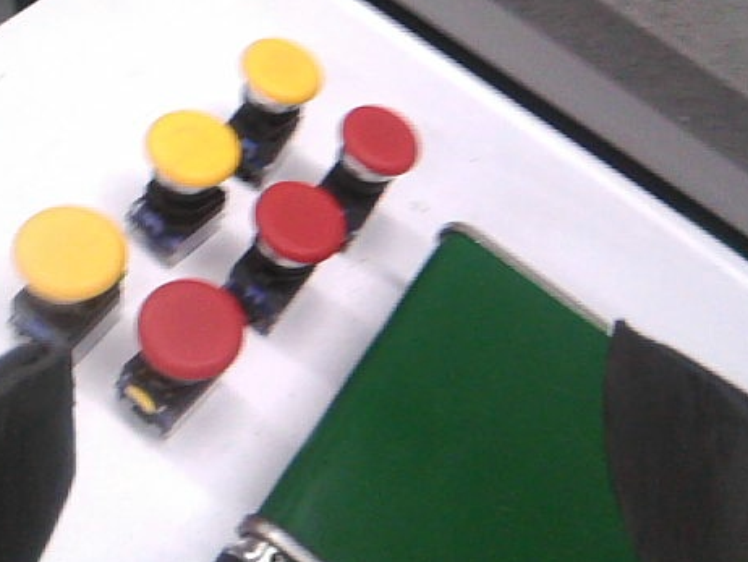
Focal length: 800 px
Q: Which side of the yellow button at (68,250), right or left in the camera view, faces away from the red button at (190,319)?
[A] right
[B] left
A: [B] left
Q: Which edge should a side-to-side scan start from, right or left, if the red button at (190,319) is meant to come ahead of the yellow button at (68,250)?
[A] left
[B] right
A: [B] right
